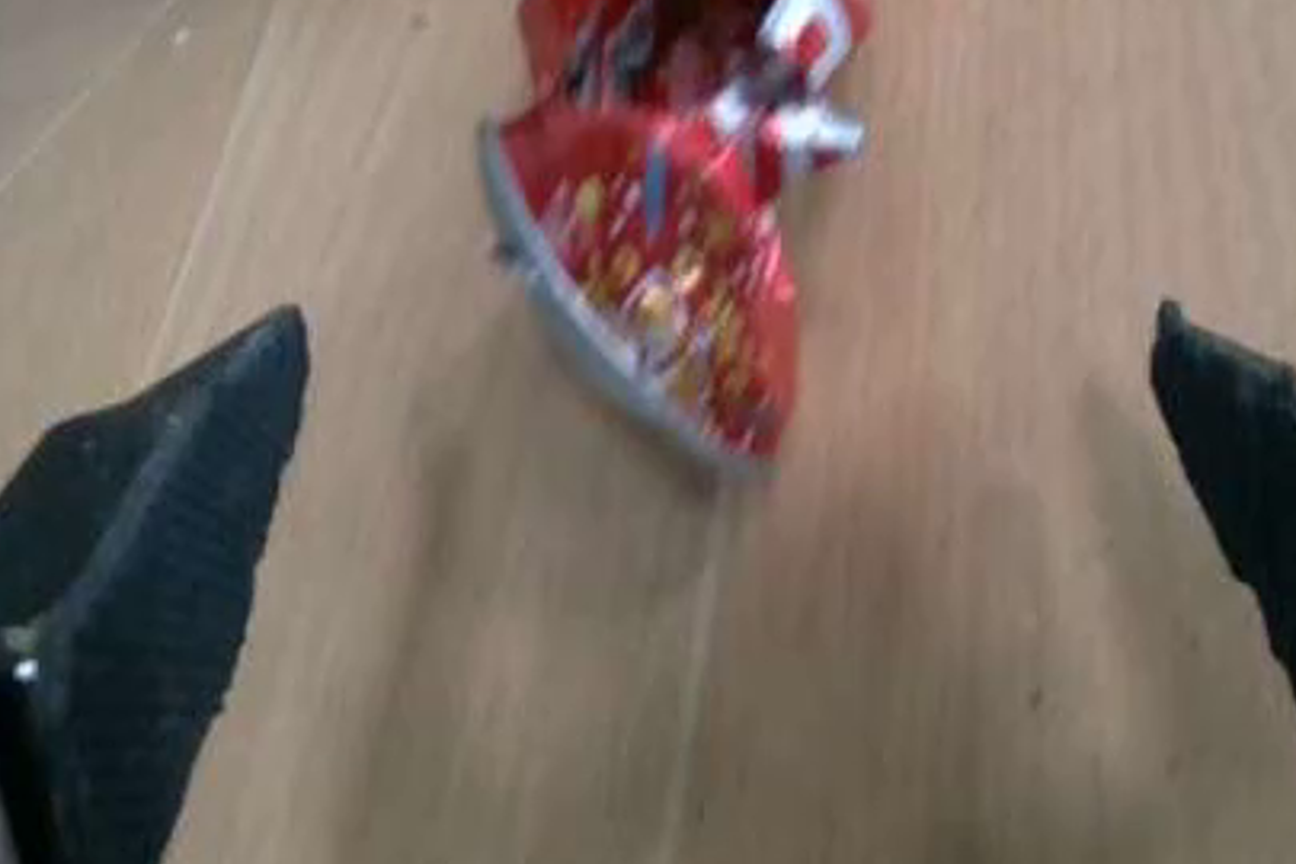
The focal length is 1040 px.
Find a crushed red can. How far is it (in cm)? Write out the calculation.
Position in the image: (696, 4)
Edges: (520, 13), (824, 90)
Apparent size = √((824 - 520)² + (90 - 13)²) = 314 px
Actual size ≈ 5.4 cm
Distance from the camera = focal length · actual size / apparent size = 1040 · 5.4 / 314 = 17.9 cm
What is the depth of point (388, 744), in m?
0.182
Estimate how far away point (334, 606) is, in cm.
19.7
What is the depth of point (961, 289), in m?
0.170
